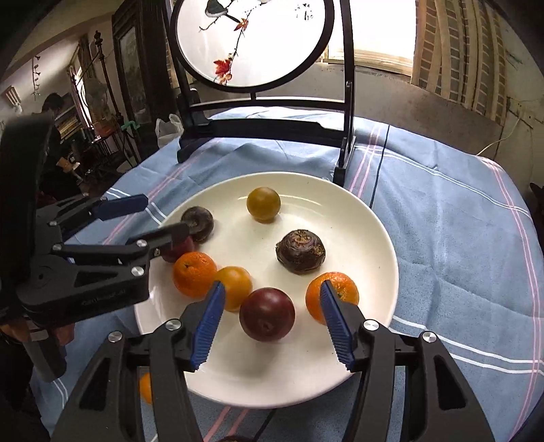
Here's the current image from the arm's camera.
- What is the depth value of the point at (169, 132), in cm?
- 103.7 cm.
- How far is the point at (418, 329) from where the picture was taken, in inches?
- 5.6 in.
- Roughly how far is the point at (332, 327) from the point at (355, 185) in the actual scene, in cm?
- 24.4 cm.
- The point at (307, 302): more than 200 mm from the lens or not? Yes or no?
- No.
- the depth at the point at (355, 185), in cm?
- 28.7 cm.
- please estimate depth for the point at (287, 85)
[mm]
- 883 mm.
